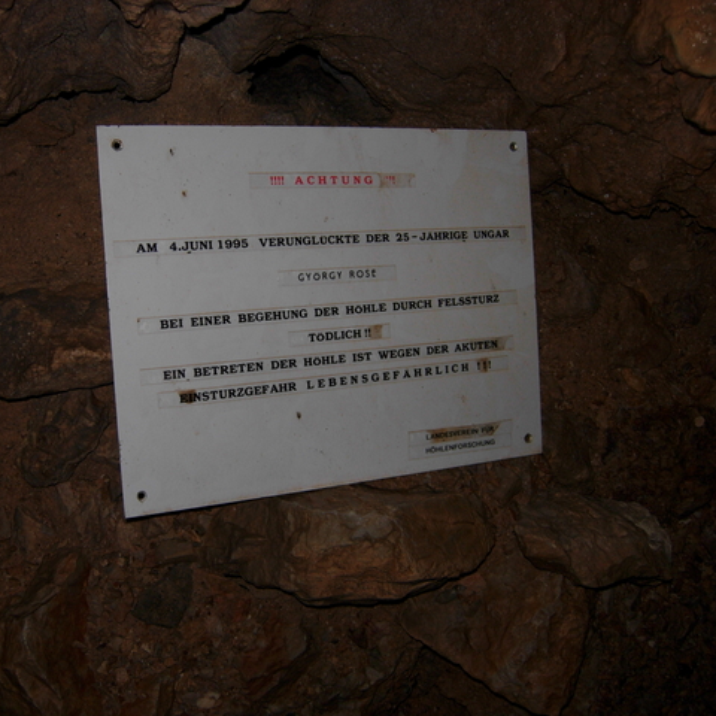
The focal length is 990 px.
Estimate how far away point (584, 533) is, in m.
0.94
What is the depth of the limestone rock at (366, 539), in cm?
87.6
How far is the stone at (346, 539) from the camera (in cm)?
87.6
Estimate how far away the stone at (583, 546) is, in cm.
98.6
